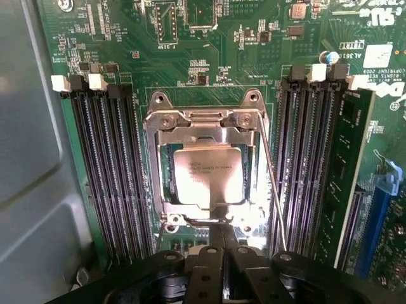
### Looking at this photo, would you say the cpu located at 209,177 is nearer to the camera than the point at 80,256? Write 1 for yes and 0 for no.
1

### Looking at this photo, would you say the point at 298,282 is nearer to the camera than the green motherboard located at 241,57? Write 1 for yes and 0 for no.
1

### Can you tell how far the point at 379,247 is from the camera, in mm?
around 167 mm

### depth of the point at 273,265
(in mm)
around 97 mm

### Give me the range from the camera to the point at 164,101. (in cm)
around 15.0 cm

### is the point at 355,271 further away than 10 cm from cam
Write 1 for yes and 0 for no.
1

